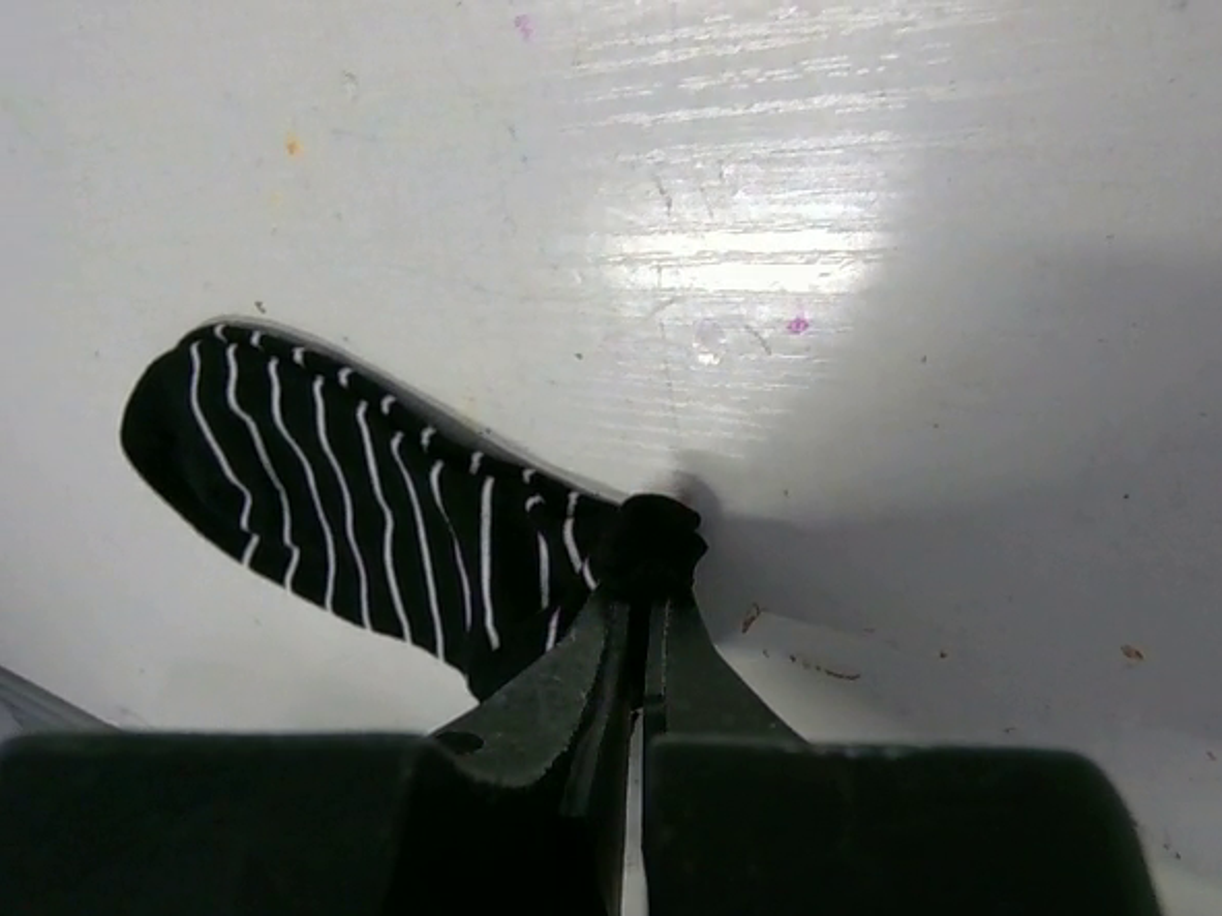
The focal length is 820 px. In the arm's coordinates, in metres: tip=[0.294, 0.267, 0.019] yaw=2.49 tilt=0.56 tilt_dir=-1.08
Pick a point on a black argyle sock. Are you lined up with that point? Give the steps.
Black argyle sock: pixel (441, 546)
Where the gripper would land: (669, 567)
Gap right in the image ≈ -0.053 m
Gap up in the image ≈ -0.013 m (measured in the arm's xy plane; from this camera angle, the point appears above the landing spot)
Image right, in the arm's axes = (cos(yaw), sin(yaw)) = (cos(2.49), sin(2.49)) = (-0.795, 0.606)
Image up, in the arm's axes = (-sin(yaw), cos(yaw)) = (-0.606, -0.795)
Move = gap right · image right + gap up · image up = -0.053 · (-0.795, 0.606) + (-0.013) · (-0.606, -0.795) = (0.050, -0.022) m
Goal = tip + move = (0.294, 0.267) + (0.050, -0.022) = (0.344, 0.245) m
Length of the move = √(0.050² + (-0.022)²) = 0.055 m
Lined up (within 0.02 m)? 0.055 ≥ 0.02, so no
